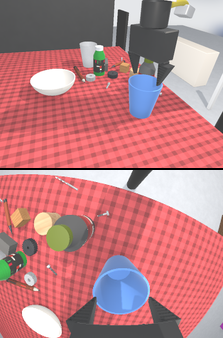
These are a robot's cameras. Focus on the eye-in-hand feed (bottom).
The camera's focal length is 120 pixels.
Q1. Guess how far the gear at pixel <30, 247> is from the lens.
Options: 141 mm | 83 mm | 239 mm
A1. 239 mm

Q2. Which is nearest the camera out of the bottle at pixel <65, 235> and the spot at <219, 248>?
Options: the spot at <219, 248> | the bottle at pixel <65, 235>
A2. the bottle at pixel <65, 235>

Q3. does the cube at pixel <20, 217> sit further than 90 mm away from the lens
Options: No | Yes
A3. Yes

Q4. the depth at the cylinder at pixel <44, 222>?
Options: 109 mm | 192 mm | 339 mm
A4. 192 mm

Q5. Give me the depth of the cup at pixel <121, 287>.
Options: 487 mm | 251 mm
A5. 251 mm

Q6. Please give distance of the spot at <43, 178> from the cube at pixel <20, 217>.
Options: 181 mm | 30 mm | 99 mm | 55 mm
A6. 99 mm

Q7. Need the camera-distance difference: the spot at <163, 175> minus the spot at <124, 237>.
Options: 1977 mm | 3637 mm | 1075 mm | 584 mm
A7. 584 mm

